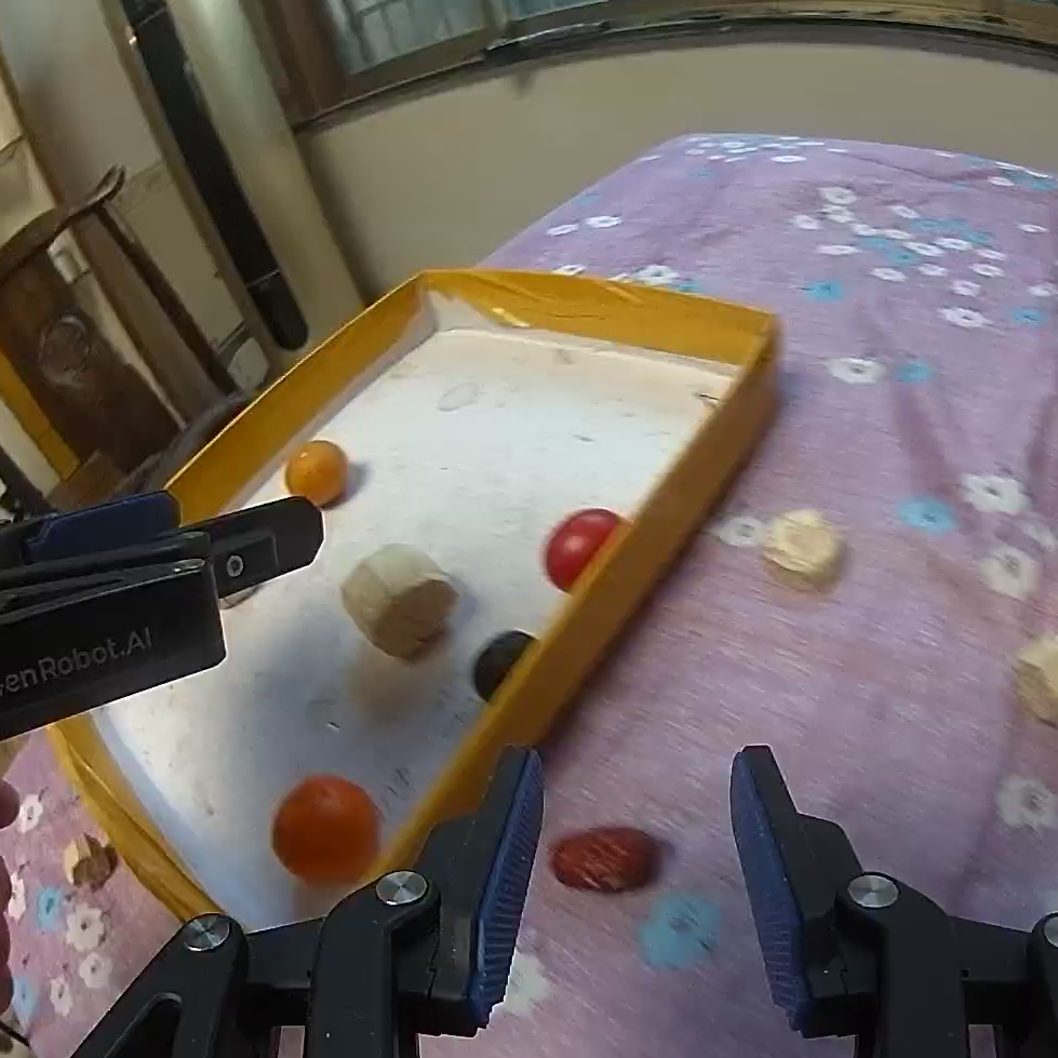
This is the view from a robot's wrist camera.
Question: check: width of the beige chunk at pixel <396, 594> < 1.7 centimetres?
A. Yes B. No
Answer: B

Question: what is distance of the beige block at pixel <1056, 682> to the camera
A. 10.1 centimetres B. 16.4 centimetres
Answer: B

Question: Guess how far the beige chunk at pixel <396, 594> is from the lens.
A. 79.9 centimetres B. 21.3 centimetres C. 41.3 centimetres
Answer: B

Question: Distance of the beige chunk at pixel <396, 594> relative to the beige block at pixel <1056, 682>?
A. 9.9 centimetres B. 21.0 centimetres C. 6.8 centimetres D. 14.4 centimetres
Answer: B

